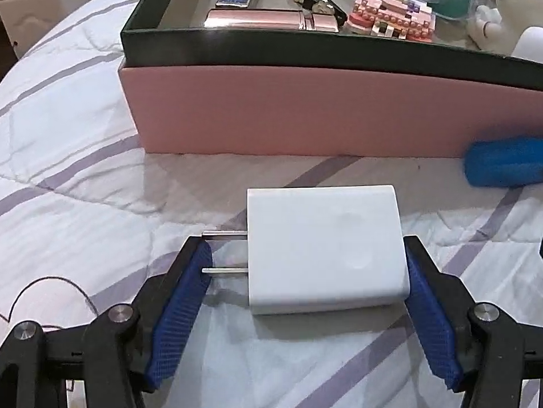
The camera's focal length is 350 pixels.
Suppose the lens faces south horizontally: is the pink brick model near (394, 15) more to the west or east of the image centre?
West.
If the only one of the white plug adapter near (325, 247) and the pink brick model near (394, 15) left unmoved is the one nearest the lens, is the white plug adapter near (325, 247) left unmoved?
Yes.
